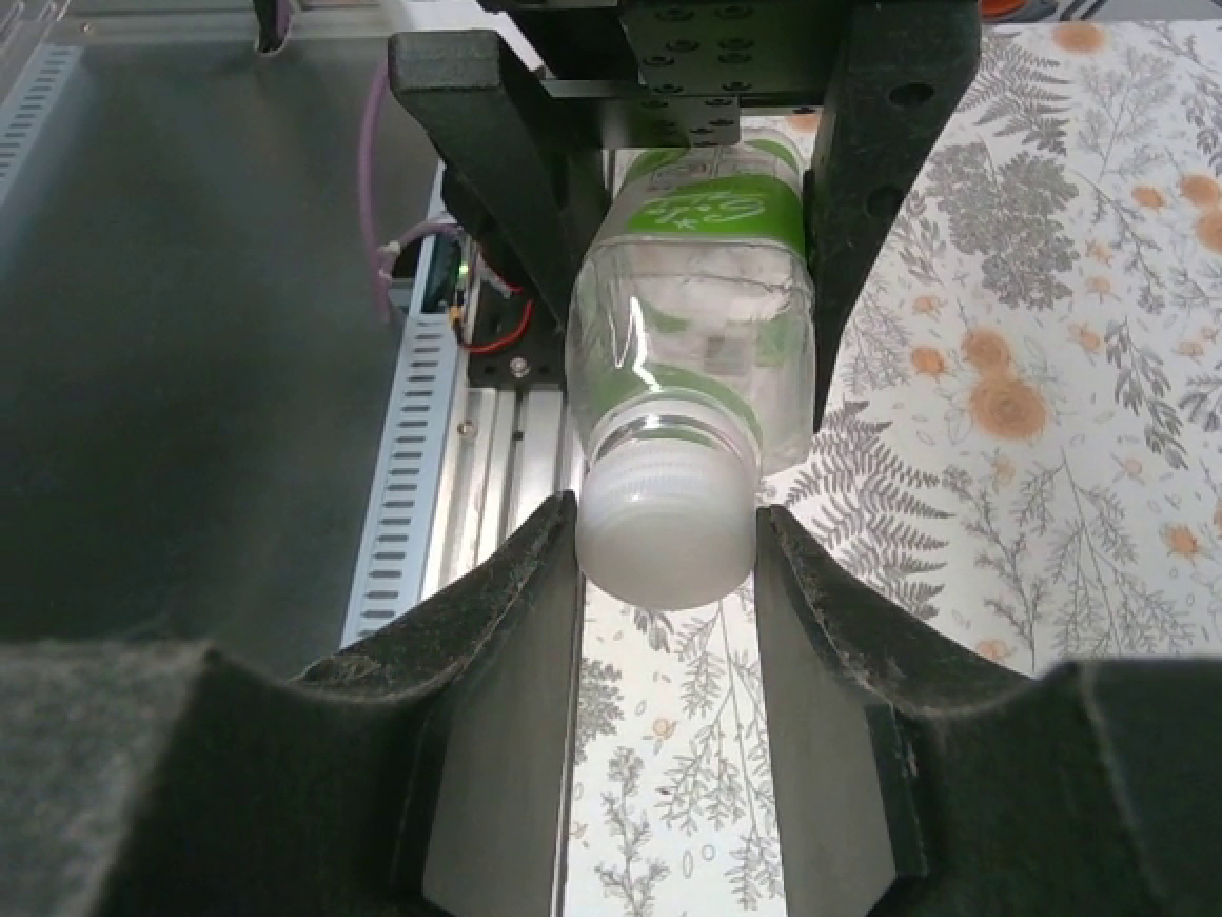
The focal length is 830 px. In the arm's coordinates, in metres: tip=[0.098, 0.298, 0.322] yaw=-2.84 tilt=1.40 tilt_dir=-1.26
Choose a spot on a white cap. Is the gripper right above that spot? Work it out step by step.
White cap: pixel (666, 502)
Going straight down, the gripper lands at: (668, 520)
Error right in the picture: about 0.000 m
Error up in the picture: about -0.002 m
Picture right, in the arm's axes = (cos(yaw), sin(yaw)) = (cos(-2.84), sin(-2.84)) = (-0.955, -0.297)
Picture up, in the arm's axes = (-sin(yaw), cos(yaw)) = (0.297, -0.955)
Move = error right * picture right + error up * picture up = 0.000 * (-0.955, -0.297) + (-0.002) * (0.297, -0.955) = (-0.001, 0.002) m
Goal = tip + move = (0.098, 0.298) + (-0.001, 0.002) = (0.097, 0.300) m
Distance to move = sqrt((-0.001)^2 + 0.002^2) = 0.002 m
Lined up (within 0.02 m)? 0.002 < 0.02, so yes
